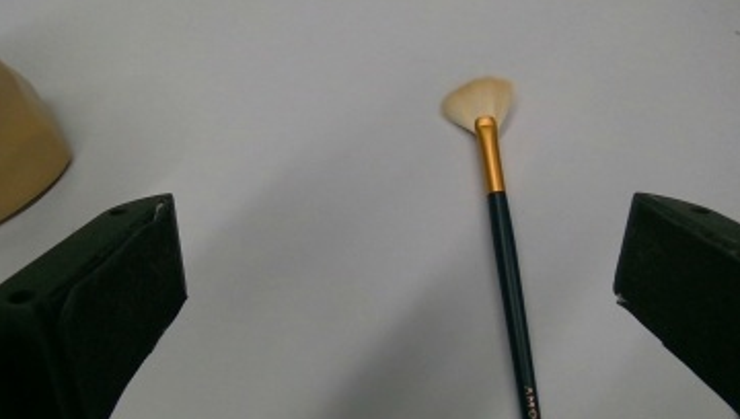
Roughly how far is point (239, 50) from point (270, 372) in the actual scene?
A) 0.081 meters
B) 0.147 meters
B) 0.147 meters
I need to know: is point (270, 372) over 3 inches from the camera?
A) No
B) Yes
B) Yes
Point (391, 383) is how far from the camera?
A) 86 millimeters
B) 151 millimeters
B) 151 millimeters
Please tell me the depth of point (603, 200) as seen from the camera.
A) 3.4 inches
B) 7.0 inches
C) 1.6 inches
B) 7.0 inches
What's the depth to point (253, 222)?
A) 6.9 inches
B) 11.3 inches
A) 6.9 inches
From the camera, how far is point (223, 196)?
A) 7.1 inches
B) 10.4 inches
A) 7.1 inches
